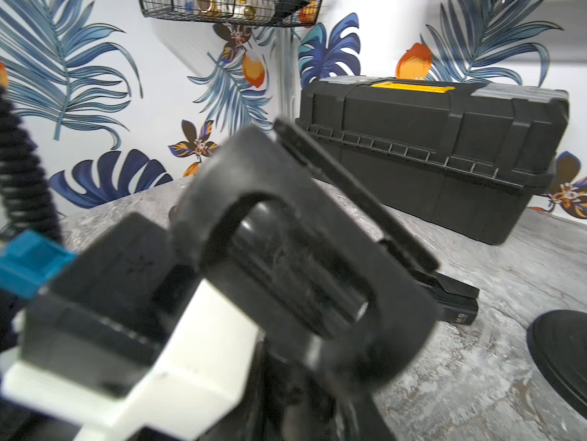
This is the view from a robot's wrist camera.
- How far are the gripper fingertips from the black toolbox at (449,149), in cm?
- 35.7 cm
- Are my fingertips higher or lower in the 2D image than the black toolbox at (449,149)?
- lower
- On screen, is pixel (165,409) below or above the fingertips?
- below
